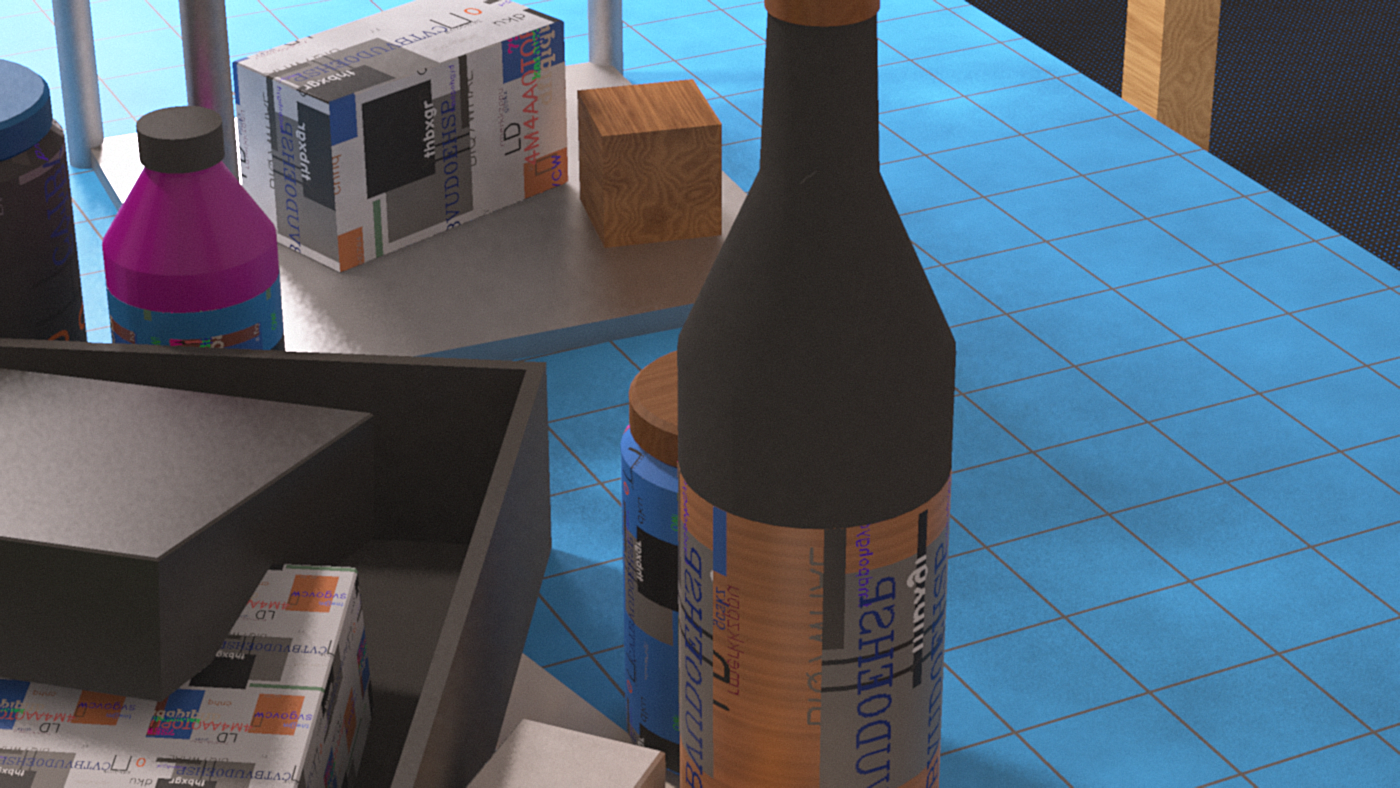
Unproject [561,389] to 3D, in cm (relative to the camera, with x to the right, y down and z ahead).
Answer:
(-5.5, -0.2, 120.0)

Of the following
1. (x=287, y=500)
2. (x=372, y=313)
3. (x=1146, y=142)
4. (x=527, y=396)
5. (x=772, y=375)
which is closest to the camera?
(x=772, y=375)

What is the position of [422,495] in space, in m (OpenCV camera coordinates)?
(-0.099, 0.036, 1.081)

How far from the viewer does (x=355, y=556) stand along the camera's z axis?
3.548 feet

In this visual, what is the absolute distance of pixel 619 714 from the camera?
999 millimetres

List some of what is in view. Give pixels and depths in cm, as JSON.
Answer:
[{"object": "box", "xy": [402, 125], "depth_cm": 126.7}]

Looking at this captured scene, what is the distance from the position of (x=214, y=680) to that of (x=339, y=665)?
0.038 m

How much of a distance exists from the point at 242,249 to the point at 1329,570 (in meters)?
0.401

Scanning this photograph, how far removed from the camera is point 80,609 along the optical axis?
857 mm

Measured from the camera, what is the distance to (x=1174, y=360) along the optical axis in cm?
122.0

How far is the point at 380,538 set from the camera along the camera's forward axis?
1091 millimetres

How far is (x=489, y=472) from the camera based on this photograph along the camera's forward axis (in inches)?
42.27

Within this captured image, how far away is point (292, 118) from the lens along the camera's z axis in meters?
1.256

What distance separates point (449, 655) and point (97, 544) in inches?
4.29

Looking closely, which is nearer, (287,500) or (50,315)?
(287,500)

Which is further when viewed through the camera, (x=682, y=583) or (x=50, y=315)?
(x=50, y=315)

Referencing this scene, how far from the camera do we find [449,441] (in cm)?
106.9

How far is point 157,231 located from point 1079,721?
1.181ft
